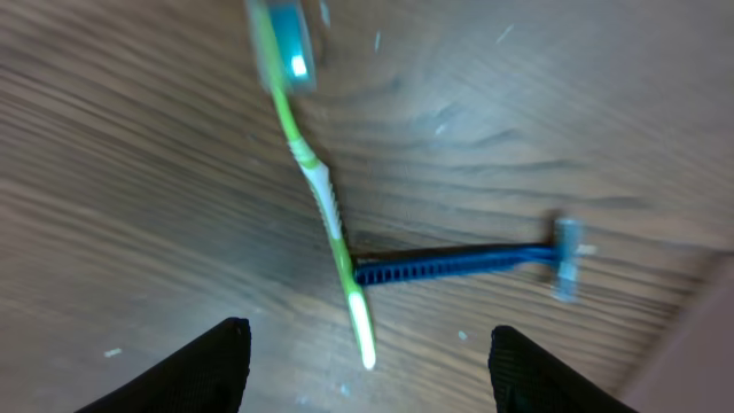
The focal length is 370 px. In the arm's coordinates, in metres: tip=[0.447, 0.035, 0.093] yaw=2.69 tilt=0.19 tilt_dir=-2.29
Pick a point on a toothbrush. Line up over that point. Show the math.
Toothbrush: pixel (323, 201)
Where the gripper would land: (357, 221)
Offset right in the image ≈ -0.016 m
Offset up in the image ≈ 0.012 m
Image right, in the arm's axes = (cos(yaw), sin(yaw)) = (cos(2.69), sin(2.69)) = (-0.900, 0.436)
Image up, in the arm's axes = (-sin(yaw), cos(yaw)) = (-0.436, -0.900)
Move = offset right · image right + offset up · image up = -0.016 · (-0.900, 0.436) + 0.012 · (-0.436, -0.900) = (0.009, -0.018) m
New position = tip + move = (0.447, 0.035) + (0.009, -0.018) = (0.456, 0.017) m
Length of the move = √(0.009² + (-0.018)²) = 0.02012 m
Lined up before moving (within 0.02 m)? 0.02012 ≥ 0.02, so no
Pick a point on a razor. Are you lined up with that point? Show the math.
Razor: pixel (460, 264)
Where the gripper would land: (357, 221)
Offset right in the image ≈ 0.053 m
Offset up in the image ≈ -0.021 m
Image right, in the arm's axes = (cos(yaw), sin(yaw)) = (cos(2.69), sin(2.69)) = (-0.900, 0.436)
Image up, in the arm's axes = (-sin(yaw), cos(yaw)) = (-0.436, -0.900)
Move = offset right · image right + offset up · image up = 0.053 · (-0.900, 0.436) + (-0.021) · (-0.436, -0.900) = (-0.039, 0.042) m
New position = tip + move = (0.447, 0.035) + (-0.039, 0.042) = (0.408, 0.077) m
Length of the move = √((-0.039)² + 0.042²) = 0.057 m
Lined up (within 0.02 m)? 0.057 ≥ 0.02, so no
